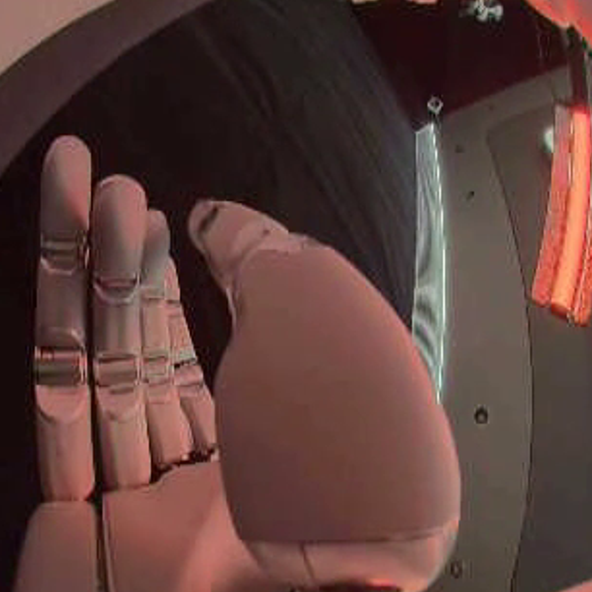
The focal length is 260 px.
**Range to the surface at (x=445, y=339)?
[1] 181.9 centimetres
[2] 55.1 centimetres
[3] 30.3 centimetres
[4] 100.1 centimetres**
1

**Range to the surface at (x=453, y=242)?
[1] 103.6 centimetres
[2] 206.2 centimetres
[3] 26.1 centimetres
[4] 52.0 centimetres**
2

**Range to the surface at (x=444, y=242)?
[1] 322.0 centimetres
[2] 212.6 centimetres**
2

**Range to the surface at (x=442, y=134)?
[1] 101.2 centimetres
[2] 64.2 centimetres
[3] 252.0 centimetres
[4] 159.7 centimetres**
3

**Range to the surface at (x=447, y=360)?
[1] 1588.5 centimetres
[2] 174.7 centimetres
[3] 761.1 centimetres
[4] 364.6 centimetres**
2

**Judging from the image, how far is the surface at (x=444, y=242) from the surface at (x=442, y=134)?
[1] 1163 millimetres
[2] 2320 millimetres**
1

